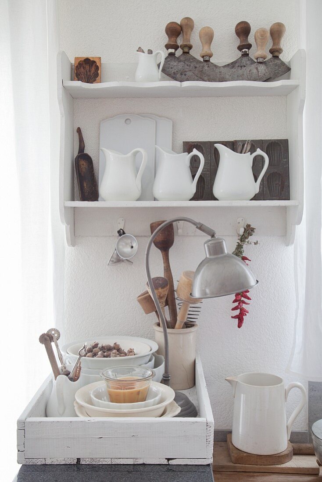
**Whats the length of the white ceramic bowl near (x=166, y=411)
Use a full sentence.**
Physically, the white ceramic bowl near (x=166, y=411) is about 0.20 m in length.

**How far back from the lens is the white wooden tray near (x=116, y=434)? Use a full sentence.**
The range from the camera to the white wooden tray near (x=116, y=434) is 1.21 m.

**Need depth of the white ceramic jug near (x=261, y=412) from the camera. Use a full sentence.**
Relative to the camera, the white ceramic jug near (x=261, y=412) sits at a depth of 1.44 m.

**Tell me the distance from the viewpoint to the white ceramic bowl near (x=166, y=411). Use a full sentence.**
The white ceramic bowl near (x=166, y=411) sits 1.28 m from the camera.

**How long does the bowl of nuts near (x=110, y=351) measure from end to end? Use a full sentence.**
The estimated length of the bowl of nuts near (x=110, y=351) is 0.20 m.

